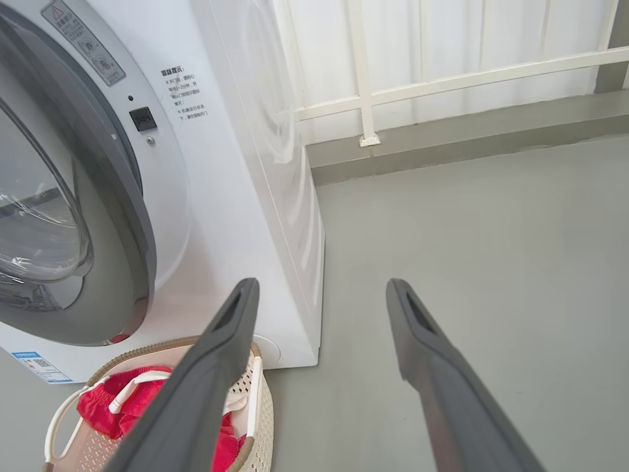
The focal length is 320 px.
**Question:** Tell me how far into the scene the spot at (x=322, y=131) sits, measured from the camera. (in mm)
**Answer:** About 1218 mm

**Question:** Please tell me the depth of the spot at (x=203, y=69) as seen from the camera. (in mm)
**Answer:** About 293 mm

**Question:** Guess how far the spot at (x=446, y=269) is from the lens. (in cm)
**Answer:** About 69.4 cm

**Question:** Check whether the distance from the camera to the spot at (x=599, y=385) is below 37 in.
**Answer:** Yes

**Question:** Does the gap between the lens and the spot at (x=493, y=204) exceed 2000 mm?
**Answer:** No

